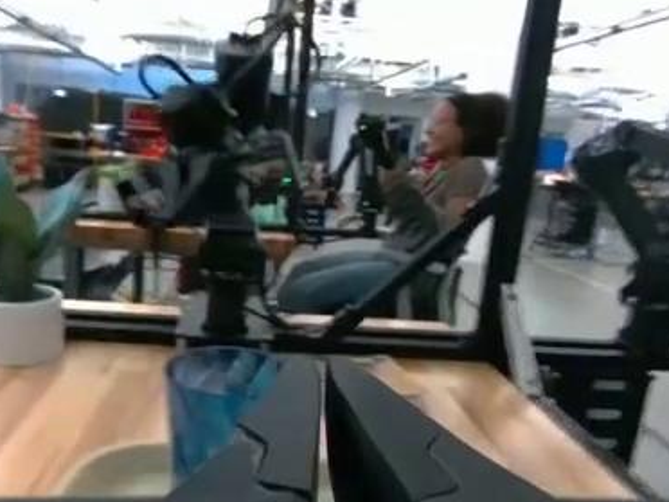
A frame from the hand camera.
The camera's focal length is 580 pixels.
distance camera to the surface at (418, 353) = 0.791 metres
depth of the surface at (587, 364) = 0.824 metres
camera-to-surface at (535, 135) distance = 0.763 metres
